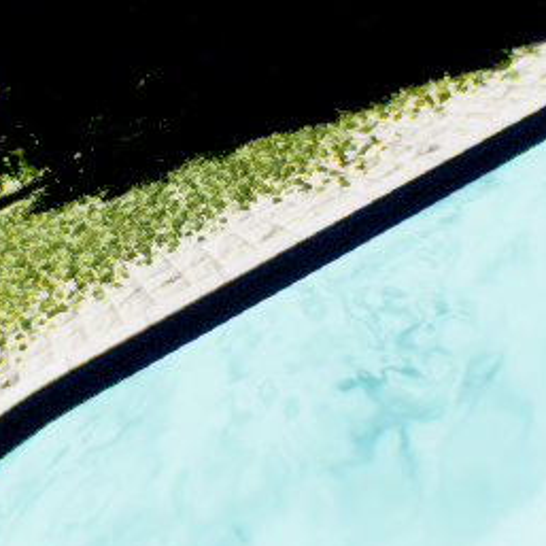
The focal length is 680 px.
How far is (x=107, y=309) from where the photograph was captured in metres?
7.05

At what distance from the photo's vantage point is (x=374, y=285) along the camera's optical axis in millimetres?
7209

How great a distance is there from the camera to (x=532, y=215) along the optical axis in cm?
777

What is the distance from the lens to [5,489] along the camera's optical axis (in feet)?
19.6

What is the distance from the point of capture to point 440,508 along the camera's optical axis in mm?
7076

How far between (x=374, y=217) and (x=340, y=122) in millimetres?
3224

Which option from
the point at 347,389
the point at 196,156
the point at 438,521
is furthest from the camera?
the point at 196,156

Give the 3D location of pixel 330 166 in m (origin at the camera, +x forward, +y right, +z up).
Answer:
(8.34, 0.64, 1.32)

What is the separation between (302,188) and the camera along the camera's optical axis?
791 cm

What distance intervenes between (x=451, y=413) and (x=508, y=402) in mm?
603

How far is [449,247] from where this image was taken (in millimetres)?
7451

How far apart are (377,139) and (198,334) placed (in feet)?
11.9

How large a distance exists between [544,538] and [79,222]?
734 centimetres

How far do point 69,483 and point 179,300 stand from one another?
200cm

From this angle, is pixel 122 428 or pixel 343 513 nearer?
pixel 122 428

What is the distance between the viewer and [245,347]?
6796 mm

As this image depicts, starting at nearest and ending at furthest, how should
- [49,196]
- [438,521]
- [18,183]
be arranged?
[438,521], [49,196], [18,183]

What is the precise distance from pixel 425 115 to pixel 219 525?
5367 mm

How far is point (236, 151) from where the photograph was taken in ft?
34.2

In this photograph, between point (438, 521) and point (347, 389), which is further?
point (347, 389)

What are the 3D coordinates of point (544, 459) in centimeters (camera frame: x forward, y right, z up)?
(710, 252, -174)

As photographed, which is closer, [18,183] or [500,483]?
[500,483]

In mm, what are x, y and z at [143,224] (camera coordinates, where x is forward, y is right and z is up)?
(9060, -1805, 689)
